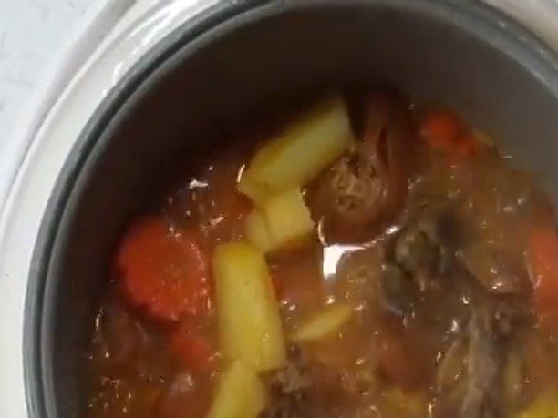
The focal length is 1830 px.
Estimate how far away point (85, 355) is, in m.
0.566
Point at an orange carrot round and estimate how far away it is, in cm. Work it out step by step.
Position in the image: (163, 271)
Opposite edges: (131, 226), (195, 315)
Apparent size = sqrt((195 - 131)^2 + (315 - 226)^2) = 110 px
Real size: about 3.4 cm
Depth = focal length * real size / apparent size = 1830 * 3.4 / 110 = 56.6 cm
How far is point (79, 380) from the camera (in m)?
0.559
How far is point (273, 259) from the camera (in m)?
0.574
